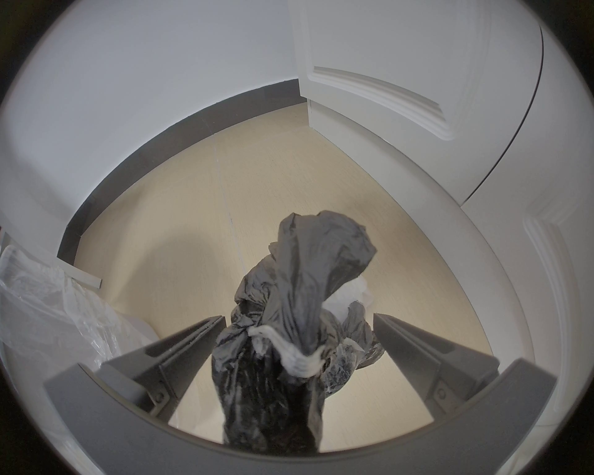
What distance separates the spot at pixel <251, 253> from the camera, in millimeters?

About 225 mm.

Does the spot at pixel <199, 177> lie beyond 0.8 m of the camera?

No.

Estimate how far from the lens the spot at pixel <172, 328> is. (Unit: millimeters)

It's roughly 182 mm from the lens.

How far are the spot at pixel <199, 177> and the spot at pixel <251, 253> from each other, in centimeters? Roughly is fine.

I get 26 cm.

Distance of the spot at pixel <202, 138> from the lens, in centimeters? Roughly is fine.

Maybe 44 cm.

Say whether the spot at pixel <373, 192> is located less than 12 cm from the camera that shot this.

No.

